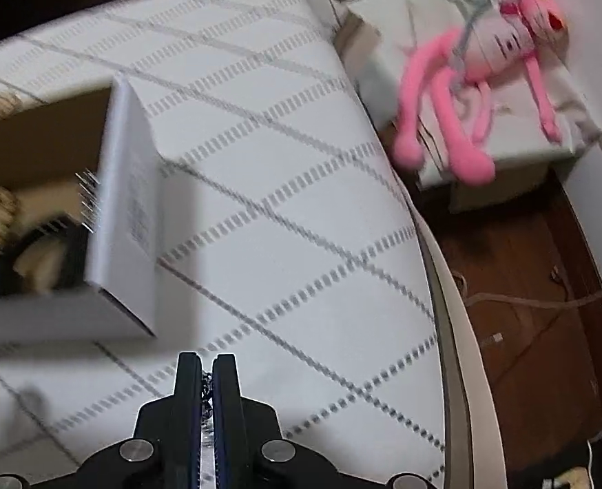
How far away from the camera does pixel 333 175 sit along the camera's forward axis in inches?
9.81

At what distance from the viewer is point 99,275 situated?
0.473ft

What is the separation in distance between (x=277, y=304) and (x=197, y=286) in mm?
44

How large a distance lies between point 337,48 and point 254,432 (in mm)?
418

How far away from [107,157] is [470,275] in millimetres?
652

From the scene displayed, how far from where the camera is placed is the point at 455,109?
58.1 centimetres

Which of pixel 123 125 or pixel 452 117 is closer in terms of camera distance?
pixel 123 125

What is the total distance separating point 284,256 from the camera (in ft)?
0.744

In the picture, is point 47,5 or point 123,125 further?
point 47,5

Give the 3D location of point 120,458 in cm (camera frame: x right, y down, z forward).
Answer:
(-3.1, 4.0, 6.6)

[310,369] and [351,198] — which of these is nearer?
[310,369]

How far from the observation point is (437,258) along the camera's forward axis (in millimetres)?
274

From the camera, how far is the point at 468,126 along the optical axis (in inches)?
22.94

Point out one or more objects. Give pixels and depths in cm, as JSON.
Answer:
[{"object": "pink plush toy", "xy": [476, 63], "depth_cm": 61.2}, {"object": "box", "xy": [113, 215], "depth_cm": 16.0}]

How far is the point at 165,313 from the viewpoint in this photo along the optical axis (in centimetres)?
21.2

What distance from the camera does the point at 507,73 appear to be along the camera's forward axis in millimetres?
631

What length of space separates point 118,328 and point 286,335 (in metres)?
0.082

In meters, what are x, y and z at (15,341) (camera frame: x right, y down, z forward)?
(-0.159, 0.056, 0.196)
